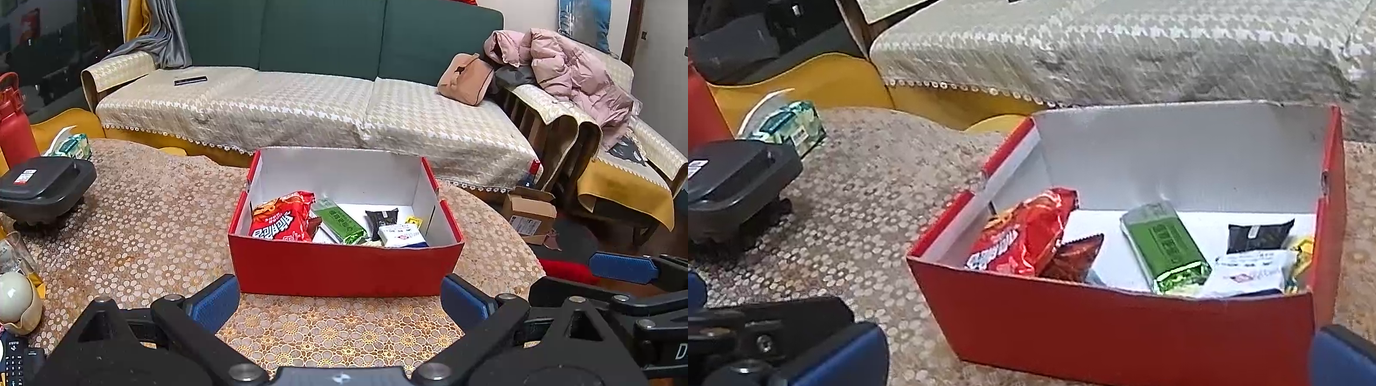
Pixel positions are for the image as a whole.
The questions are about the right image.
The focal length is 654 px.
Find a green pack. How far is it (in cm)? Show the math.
Location: (1165, 248)
Opposite edges: (1138, 263), (1191, 236)
Span in the image = sqrt((1191 - 1138)^2 + (263 - 236)^2) = 59 px
Physical span ≈ 4.8 cm
Distance from the camera = focal length * physical span / span in the image = 654 * 4.8 / 59 = 53.2 cm
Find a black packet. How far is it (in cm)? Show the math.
Location: (1258, 236)
Opposite edges: (1227, 239), (1289, 236)
Span in the image = sqrt((1289 - 1227)^2 + (239 - 236)^2) = 62 px
Physical span ≈ 4.8 cm
Distance from the camera = focal length * physical span / span in the image = 654 * 4.8 / 62 = 50.6 cm
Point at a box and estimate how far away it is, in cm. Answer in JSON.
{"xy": [1125, 334], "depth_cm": 38.6}
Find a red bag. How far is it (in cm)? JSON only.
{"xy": [1020, 233], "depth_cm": 44.5}
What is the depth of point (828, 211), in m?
0.764
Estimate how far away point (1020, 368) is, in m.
0.465
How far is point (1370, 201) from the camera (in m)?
0.538
